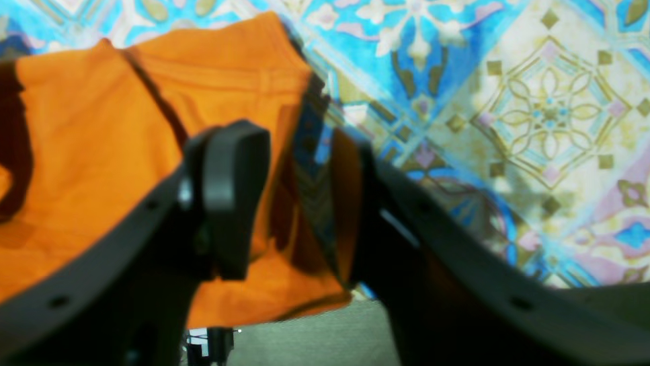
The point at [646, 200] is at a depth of 0.21 metres.
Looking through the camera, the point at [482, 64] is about 0.20 metres away.
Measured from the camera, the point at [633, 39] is 0.20 metres away.
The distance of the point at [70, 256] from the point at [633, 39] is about 0.31 metres.
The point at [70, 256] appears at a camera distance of 0.19 metres.
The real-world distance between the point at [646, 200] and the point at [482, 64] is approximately 0.11 metres.
